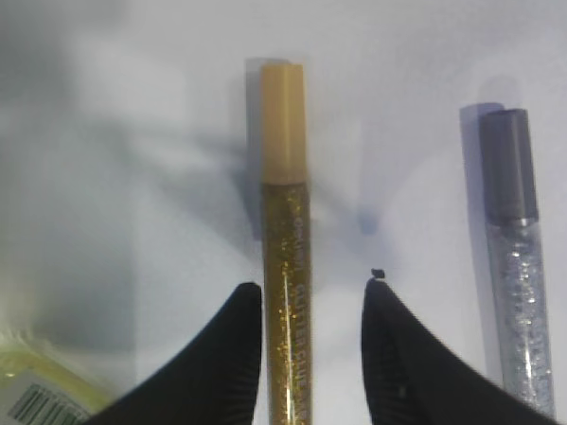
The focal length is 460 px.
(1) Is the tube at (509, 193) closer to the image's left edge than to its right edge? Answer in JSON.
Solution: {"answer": "no"}
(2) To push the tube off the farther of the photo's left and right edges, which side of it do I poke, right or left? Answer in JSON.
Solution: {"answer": "right"}
